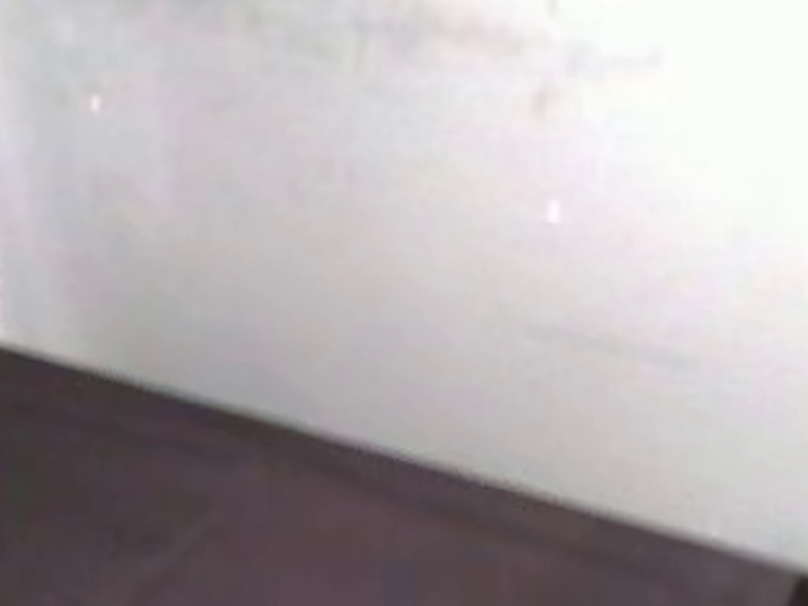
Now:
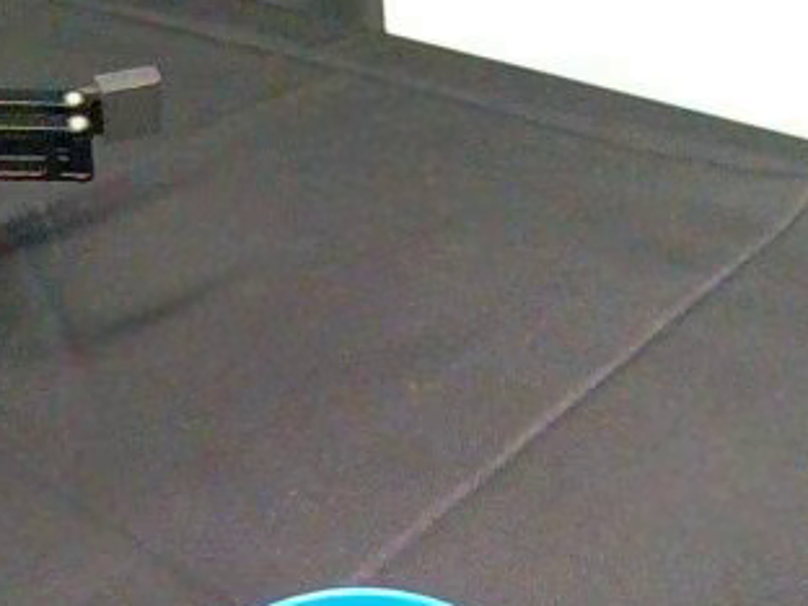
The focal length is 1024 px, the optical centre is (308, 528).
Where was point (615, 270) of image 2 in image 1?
[88, 560]
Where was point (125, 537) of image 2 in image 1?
out of view
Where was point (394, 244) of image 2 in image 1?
out of view
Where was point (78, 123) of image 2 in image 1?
out of view
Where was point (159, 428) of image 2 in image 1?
out of view
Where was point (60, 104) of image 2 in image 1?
out of view
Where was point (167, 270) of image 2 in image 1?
out of view
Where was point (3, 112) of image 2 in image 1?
out of view
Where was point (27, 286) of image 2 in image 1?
out of view
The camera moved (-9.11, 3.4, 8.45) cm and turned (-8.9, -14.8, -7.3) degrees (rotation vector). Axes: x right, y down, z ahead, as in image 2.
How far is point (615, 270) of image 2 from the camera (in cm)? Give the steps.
Same point in image 1: (88, 560)
Lens distortion: small
Without the rotation = (88, 560) rotated by (8.9, 14.8, 7.3) degrees = (363, 390)
Disparity in x = 363 − 615 = -252 px
Pixels from centre = 363 − 308 = 55 px
Depth = (focal length × move right − pixels from centre × move ahead) ÷ disparity = (1024 × (-9.11) − 55 × 8.45) ÷ (-252) = (-9328.64 − 464.75) ÷ (-252) = -9793.39 ÷ (-252) = 38.9 cm
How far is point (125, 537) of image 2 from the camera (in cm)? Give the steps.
Same point in image 1: out of view, so can't triangulate
Estimated depth ≈ 30.7 cm
